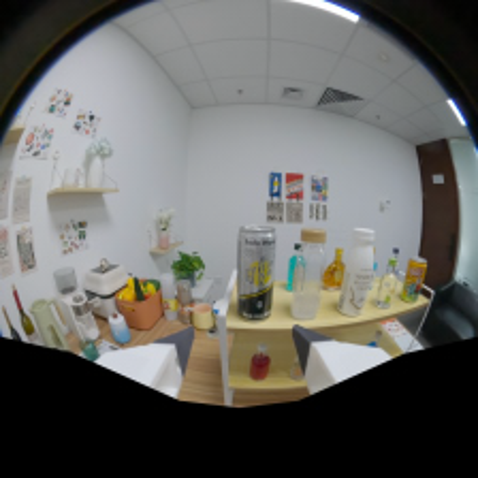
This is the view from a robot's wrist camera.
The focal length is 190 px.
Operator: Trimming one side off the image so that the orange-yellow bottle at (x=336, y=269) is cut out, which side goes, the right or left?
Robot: Right
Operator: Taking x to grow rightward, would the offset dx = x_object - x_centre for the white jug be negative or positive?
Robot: Positive
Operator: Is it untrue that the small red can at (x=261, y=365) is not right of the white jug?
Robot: No
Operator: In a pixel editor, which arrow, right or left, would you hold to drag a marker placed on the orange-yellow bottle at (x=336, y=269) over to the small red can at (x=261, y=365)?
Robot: Left
